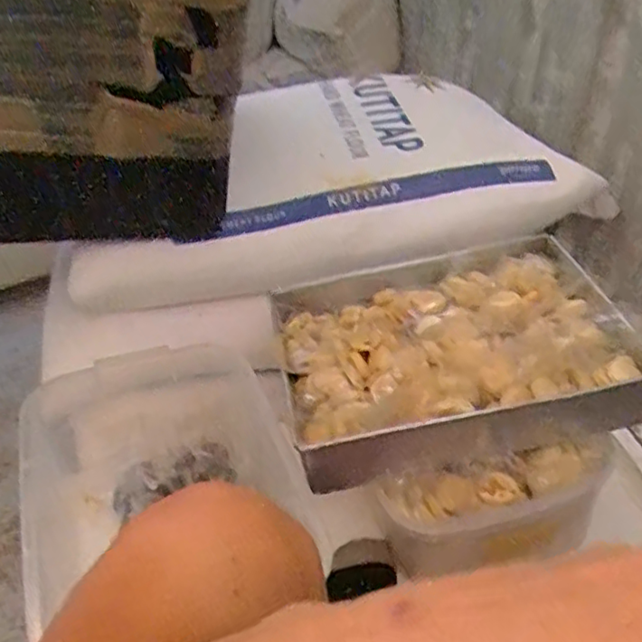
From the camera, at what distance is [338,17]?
130.5cm

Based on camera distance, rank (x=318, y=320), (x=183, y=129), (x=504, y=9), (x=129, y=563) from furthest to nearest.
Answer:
(x=504, y=9) → (x=318, y=320) → (x=183, y=129) → (x=129, y=563)

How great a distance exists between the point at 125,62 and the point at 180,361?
34.2 cm

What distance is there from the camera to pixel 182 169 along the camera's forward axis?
67.5cm

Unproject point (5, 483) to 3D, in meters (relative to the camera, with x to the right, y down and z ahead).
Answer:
(-0.465, 0.240, 0.898)

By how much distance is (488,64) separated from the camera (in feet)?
3.546

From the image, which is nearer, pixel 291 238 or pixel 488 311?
pixel 488 311

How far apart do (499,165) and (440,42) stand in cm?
56.3

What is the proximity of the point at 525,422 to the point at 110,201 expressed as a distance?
0.497 metres

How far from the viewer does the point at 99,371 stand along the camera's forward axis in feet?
2.135

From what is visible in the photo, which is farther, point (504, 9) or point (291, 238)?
point (504, 9)

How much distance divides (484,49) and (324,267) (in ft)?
1.976

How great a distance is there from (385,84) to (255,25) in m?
0.458

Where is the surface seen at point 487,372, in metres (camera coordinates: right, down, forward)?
(0.146, 0.045, 0.533)

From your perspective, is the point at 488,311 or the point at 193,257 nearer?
the point at 488,311

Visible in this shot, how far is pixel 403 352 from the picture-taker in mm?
594

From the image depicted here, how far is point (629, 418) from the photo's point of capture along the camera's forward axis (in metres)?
0.562

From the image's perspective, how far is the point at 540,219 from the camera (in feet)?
2.624

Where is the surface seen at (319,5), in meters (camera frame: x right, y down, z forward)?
(-0.003, -0.656, 1.265)

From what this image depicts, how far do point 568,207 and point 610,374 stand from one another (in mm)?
324

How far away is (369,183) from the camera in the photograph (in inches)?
31.31

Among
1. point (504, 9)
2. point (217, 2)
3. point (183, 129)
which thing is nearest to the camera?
point (217, 2)

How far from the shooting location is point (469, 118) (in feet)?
2.830
